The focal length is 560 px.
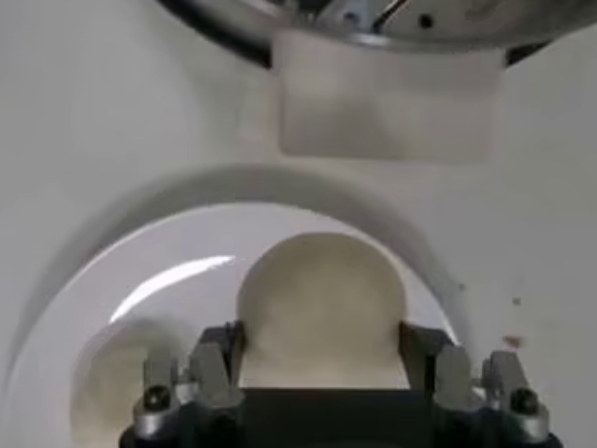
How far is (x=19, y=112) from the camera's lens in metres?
0.373

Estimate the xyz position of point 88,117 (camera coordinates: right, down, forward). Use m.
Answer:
(-0.143, -0.072, 0.378)

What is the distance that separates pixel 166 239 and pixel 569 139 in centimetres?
30.1

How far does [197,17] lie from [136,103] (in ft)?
0.527

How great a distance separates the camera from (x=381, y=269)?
233 mm

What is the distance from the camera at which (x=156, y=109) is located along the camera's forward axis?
0.383m

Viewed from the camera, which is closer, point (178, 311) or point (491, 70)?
point (491, 70)

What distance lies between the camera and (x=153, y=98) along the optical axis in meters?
0.382

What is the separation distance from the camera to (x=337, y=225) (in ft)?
1.220

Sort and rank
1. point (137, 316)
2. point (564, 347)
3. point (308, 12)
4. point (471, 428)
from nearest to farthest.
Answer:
point (471, 428)
point (308, 12)
point (137, 316)
point (564, 347)

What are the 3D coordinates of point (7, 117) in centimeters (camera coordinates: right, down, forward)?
(-19.6, -7.2, 37.3)

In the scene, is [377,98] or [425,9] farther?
[425,9]

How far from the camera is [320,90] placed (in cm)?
20.1

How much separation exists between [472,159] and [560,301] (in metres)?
0.253

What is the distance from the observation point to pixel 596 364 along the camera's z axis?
1.390ft

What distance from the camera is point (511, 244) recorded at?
1.355ft

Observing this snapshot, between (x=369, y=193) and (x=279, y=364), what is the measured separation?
19.9 centimetres

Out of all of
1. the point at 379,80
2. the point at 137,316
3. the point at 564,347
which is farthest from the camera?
the point at 564,347

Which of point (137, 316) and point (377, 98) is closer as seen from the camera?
point (377, 98)

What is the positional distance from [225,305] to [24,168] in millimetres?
164

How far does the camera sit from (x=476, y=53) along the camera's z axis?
0.663ft

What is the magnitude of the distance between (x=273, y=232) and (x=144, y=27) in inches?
6.54

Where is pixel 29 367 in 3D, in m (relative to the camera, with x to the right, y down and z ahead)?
(-0.170, 0.091, 0.354)
